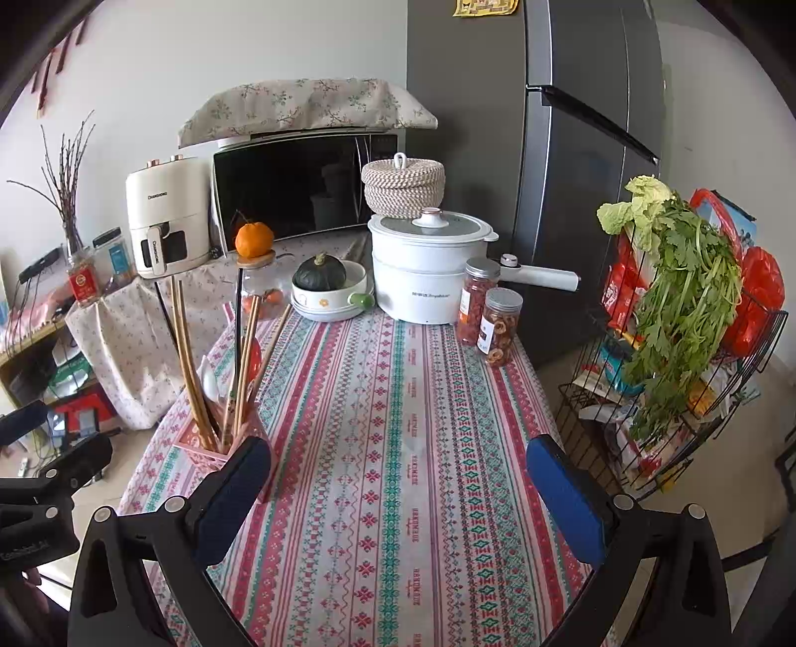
For someone opposite the camera, to bring the dark squash at x=322, y=272 closer to the jar at x=504, y=304, should I say move it to your right or left? Answer: left
If the jar at x=504, y=304 had been mistakenly moved to exactly where the dark squash at x=322, y=272 is, which way would it need to go back in the image, left or right? Answer: right
